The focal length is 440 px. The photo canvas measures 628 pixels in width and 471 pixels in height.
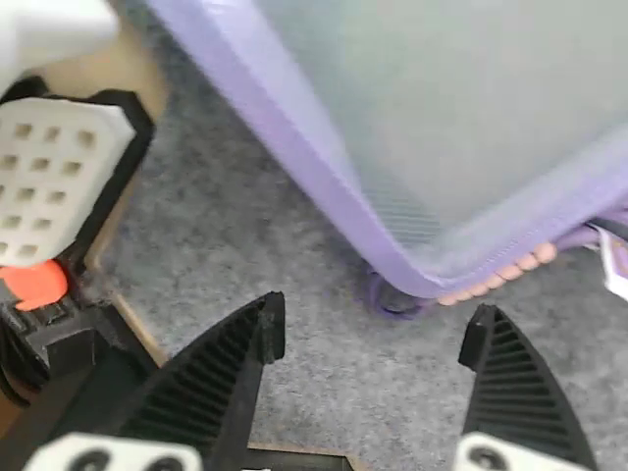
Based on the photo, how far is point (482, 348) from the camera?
104 millimetres

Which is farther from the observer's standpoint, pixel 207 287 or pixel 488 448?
pixel 207 287

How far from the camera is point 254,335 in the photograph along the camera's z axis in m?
0.110

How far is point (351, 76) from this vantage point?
13.4cm

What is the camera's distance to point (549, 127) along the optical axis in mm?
139

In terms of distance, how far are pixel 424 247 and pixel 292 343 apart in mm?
64

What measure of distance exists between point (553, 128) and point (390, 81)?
54 millimetres

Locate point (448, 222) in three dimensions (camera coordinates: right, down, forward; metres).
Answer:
(0.044, -0.005, 0.154)

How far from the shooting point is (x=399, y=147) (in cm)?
14.2

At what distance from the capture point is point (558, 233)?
0.151 m

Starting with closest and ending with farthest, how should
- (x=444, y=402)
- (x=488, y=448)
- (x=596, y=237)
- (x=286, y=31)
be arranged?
(x=488, y=448) < (x=286, y=31) < (x=596, y=237) < (x=444, y=402)

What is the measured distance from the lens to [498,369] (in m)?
0.094

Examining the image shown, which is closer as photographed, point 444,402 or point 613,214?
point 613,214

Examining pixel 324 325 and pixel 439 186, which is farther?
pixel 324 325

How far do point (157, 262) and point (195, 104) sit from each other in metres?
0.060

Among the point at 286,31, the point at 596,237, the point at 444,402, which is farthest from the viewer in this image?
the point at 444,402

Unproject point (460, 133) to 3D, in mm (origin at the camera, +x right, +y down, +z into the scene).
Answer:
(43, -32, 140)

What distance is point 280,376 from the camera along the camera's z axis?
0.183m

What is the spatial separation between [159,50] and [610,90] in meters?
0.140

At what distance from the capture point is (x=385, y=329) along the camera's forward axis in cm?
17.1

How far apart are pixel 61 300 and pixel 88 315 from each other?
0.036ft

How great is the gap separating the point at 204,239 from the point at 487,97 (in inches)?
4.14

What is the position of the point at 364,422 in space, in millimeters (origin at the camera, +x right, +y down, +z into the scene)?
(18, 80, 190)
